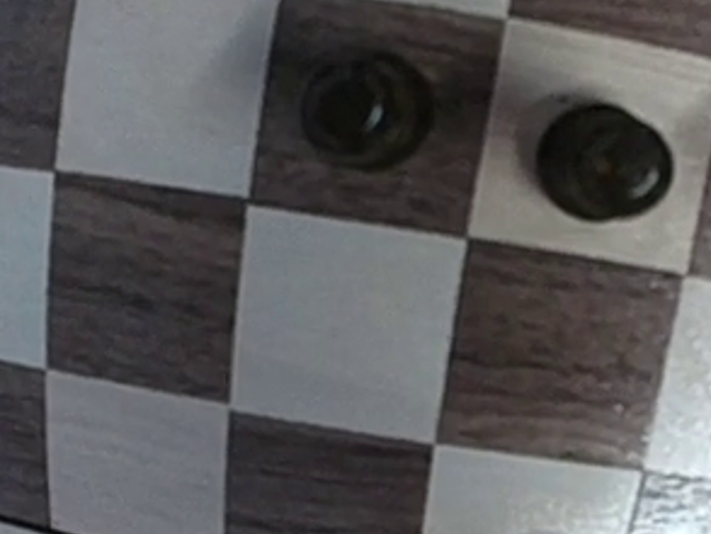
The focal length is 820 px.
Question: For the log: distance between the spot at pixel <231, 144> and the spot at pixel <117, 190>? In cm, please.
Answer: 1.9

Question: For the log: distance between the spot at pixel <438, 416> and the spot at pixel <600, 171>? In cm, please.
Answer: 4.8

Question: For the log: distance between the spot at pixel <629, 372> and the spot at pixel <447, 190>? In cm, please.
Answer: 3.6

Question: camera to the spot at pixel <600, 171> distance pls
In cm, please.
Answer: 7.9

